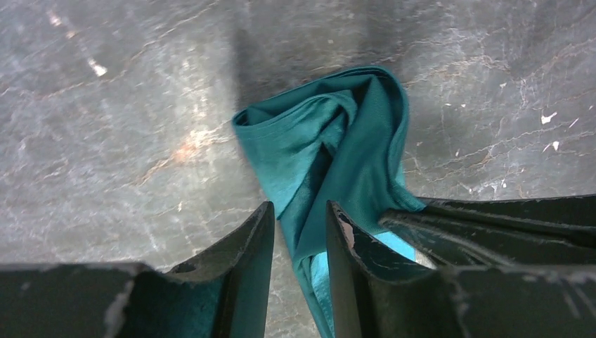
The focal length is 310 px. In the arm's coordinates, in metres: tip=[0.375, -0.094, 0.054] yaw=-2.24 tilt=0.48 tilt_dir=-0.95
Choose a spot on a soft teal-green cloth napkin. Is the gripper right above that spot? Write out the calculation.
Soft teal-green cloth napkin: pixel (321, 134)
Going straight down, the gripper lands at: (292, 184)
Gap right in the picture ≈ 0.016 m
Gap up in the picture ≈ 0.029 m
Picture right, in the arm's axes = (cos(yaw), sin(yaw)) = (cos(-2.24), sin(-2.24)) = (-0.620, -0.784)
Picture up, in the arm's axes = (-sin(yaw), cos(yaw)) = (0.784, -0.620)
Move = gap right * picture right + gap up * picture up = 0.016 * (-0.620, -0.784) + 0.029 * (0.784, -0.620) = (0.013, -0.031) m
Goal = tip + move = (0.375, -0.094) + (0.013, -0.031) = (0.388, -0.125) m
Length of the move = sqrt(0.013^2 + (-0.031)^2) = 0.034 m
Lined up (within 0.02 m)? 0.034 >= 0.02, so no
